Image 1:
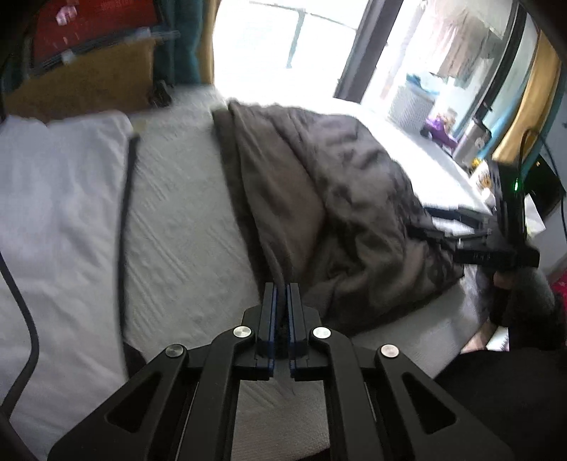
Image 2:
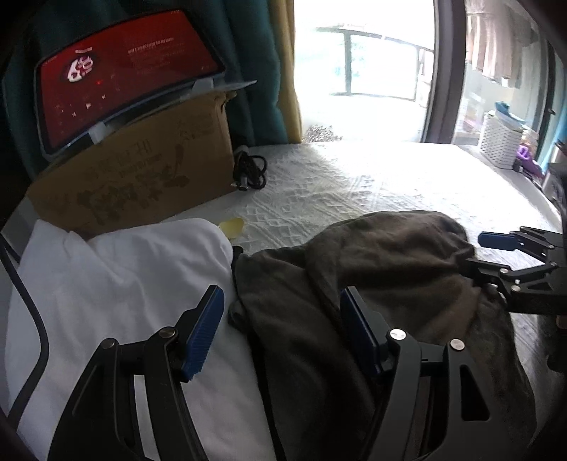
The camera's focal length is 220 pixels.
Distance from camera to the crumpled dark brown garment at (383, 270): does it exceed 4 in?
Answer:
Yes
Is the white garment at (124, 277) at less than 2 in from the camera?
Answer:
No
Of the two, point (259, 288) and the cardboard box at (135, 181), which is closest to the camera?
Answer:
That would be point (259, 288).
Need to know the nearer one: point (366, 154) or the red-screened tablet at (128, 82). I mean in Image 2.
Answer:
Looks like the red-screened tablet at (128, 82).
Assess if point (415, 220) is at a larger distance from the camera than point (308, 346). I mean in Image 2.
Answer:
Yes
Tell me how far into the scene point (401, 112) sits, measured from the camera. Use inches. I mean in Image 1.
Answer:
Around 18 in.
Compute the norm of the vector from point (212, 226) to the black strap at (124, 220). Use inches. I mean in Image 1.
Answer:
Close to 3 in.
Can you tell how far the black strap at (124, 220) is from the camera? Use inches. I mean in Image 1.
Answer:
6 in, roughly.
